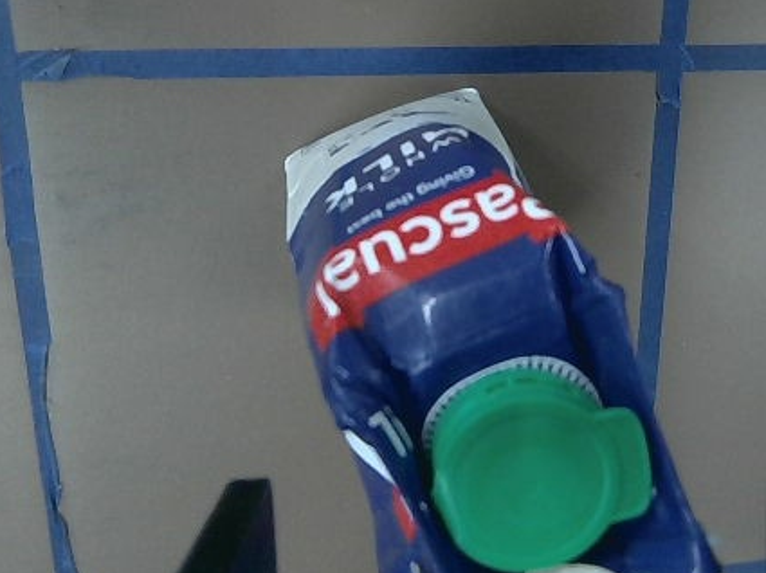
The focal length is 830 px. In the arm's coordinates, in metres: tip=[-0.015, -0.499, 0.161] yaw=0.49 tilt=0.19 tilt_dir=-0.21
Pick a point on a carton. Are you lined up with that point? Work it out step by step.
Carton: at (451, 285)
Spot straight below the gripper: (517, 500)
Gap right in the image ~ -0.014 m
Gap up in the image ~ 0.047 m
Image right, in the arm's axes = (cos(yaw), sin(yaw)) = (cos(0.49), sin(0.49)) = (0.882, 0.471)
Image up, in the arm's axes = (-sin(yaw), cos(yaw)) = (-0.471, 0.882)
Move = gap right * image right + gap up * image up = -0.014 * (0.882, 0.471) + 0.047 * (-0.471, 0.882) = (-0.034, 0.035) m
Goal = tip + move = (-0.015, -0.499) + (-0.034, 0.035) = (-0.049, -0.464) m
Distance to move = sqrt((-0.034)**2 + 0.035**2) = 0.049 m
Lined up (within 0.02 m)? 0.049 >= 0.02, so no
